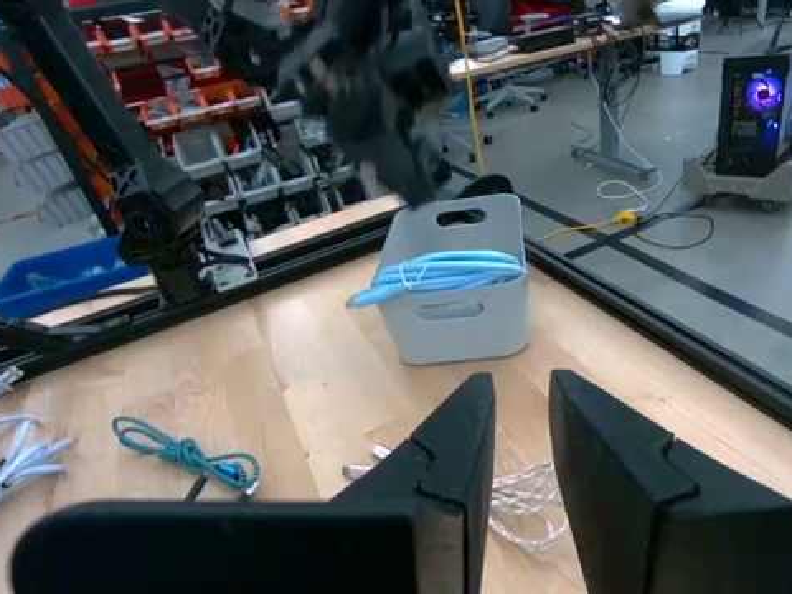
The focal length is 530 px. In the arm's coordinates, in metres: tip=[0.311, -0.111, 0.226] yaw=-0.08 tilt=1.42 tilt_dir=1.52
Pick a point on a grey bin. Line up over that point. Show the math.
Grey bin: at (462, 324)
Going straight down, the gripper lands: below the image
Gap right in the image ≈ -0.044 m
Gap up in the image ≈ 0.289 m
Image right, in the arm's axes = (cos(yaw), sin(yaw)) = (cos(-0.08), sin(-0.08)) = (0.997, -0.080)
Image up, in the arm's axes = (-sin(yaw), cos(yaw)) = (0.080, 0.997)
Move = gap right × image right + gap up × image up = -0.044 × (0.997, -0.080) + 0.289 × (0.080, 0.997) = (-0.021, 0.292) m
New position = tip + move = (0.311, -0.111) + (-0.021, 0.292) = (0.290, 0.181) m
Length of the move = √((-0.021)² + 0.292²) = 0.293 m
Lined up to begin with (within 0.02 m)? 0.293 ≥ 0.02, so no
